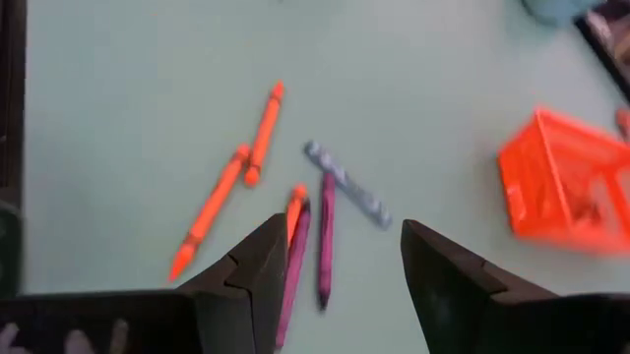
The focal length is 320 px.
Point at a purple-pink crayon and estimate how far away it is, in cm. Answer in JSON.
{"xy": [327, 230], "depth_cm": 21.1}
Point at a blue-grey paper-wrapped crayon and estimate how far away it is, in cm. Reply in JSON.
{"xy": [372, 206], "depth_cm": 23.9}
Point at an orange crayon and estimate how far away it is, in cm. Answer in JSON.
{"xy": [270, 117], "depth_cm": 23.4}
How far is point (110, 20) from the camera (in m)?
0.221
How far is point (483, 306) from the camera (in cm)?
6.1
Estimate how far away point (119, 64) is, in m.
0.210
